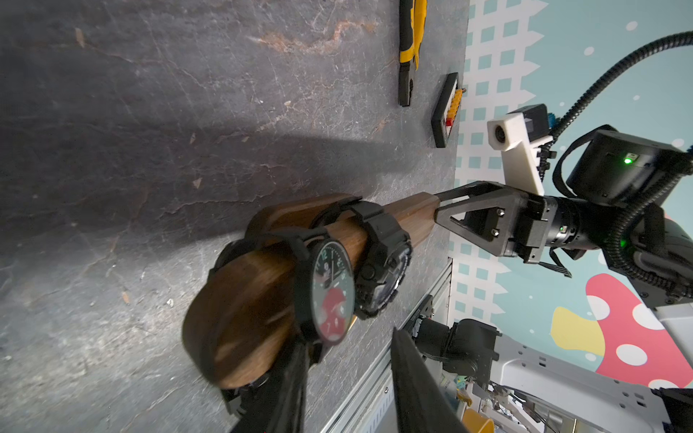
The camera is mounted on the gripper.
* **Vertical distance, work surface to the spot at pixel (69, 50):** 0 millimetres
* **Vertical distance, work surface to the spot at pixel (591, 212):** 222 millimetres
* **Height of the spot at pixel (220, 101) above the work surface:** 0 millimetres
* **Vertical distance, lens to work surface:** 159 millimetres
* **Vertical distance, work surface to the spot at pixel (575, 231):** 210 millimetres
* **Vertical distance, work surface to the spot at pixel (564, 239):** 201 millimetres
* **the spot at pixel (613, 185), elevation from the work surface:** 231 millimetres
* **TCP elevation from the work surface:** 111 millimetres
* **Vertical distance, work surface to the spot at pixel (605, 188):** 226 millimetres
